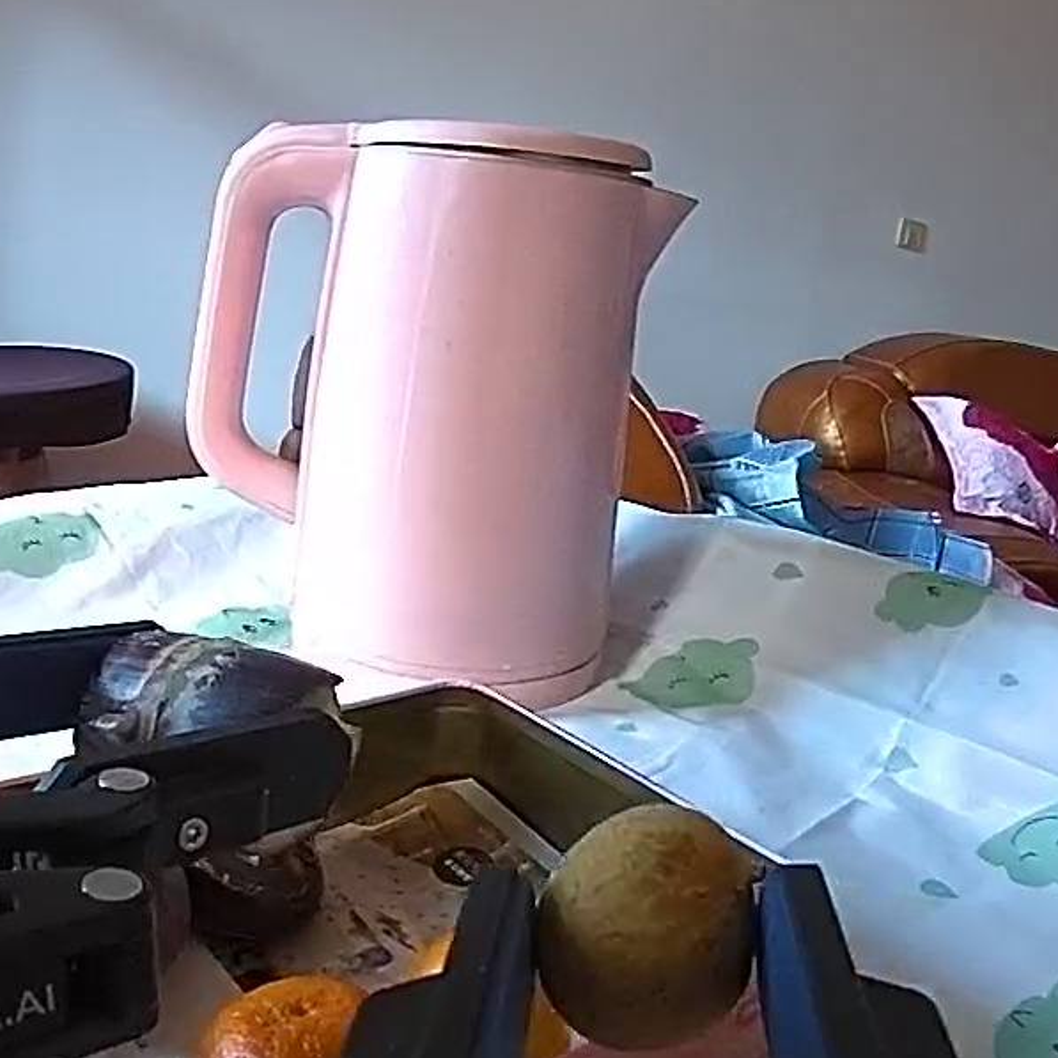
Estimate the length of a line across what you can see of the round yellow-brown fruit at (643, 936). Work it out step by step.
Real size ~ 2.8 cm
Endpoints: (639, 1047), (649, 804)
Size in the image = sqrt((649 - 639)**2 + (1047 - 804)**2) = 243 px
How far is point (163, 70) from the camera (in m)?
2.043
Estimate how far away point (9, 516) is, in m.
0.467
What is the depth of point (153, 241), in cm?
217.8
